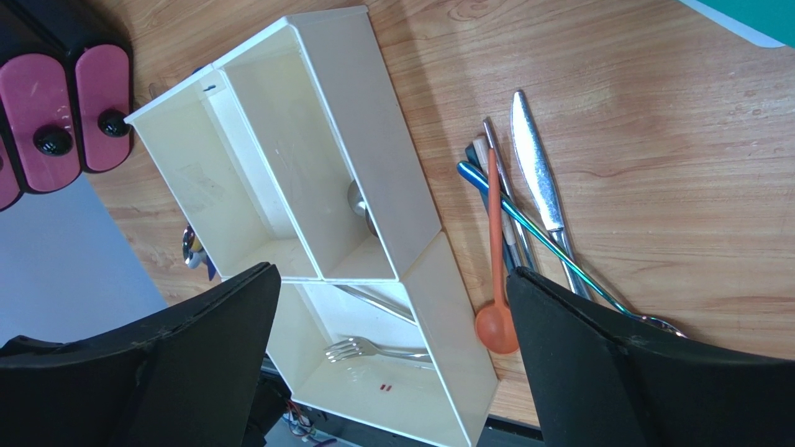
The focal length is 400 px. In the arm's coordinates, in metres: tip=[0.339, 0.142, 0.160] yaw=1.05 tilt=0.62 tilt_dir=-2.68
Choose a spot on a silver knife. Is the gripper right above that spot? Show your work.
Silver knife: at (536, 177)
Going straight down, the gripper lands at: (510, 145)
Error right in the image ≈ 0.019 m
Error up in the image ≈ -0.017 m
Image right, in the arm's axes = (cos(yaw), sin(yaw)) = (cos(1.05), sin(1.05)) = (0.498, 0.867)
Image up, in the arm's axes = (-sin(yaw), cos(yaw)) = (-0.867, 0.498)
Move = error right × image right + error up × image up = 0.019 × (0.498, 0.867) + (-0.017) × (-0.867, 0.498) = (0.024, 0.008) m
New position = tip + move = (0.339, 0.142) + (0.024, 0.008) = (0.363, 0.150) m
Length of the move = √(0.024² + 0.008²) = 0.025 m
Lined up (within 0.02 m)? 0.025 ≥ 0.02, so no
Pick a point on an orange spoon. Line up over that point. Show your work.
Orange spoon: at (495, 325)
Going straight down, the gripper lands at: (510, 145)
Error right in the image ≈ 0.009 m, after correcting for the viewing angle (in raw pixels, the point is left of the landing spot)
Error up in the image ≈ -0.149 m
Image right, in the arm's axes = (cos(yaw), sin(yaw)) = (cos(1.05), sin(1.05)) = (0.498, 0.867)
Image up, in the arm's axes = (-sin(yaw), cos(yaw)) = (-0.867, 0.498)
Move = error right × image right + error up × image up = 0.009 × (0.498, 0.867) + (-0.149) × (-0.867, 0.498) = (0.134, -0.066) m
New position = tip + move = (0.339, 0.142) + (0.134, -0.066) = (0.473, 0.076) m
Length of the move = √(0.134² + (-0.066)²) = 0.149 m
Lined up to begin with (within 0.02 m)? 0.149 ≥ 0.02, so no
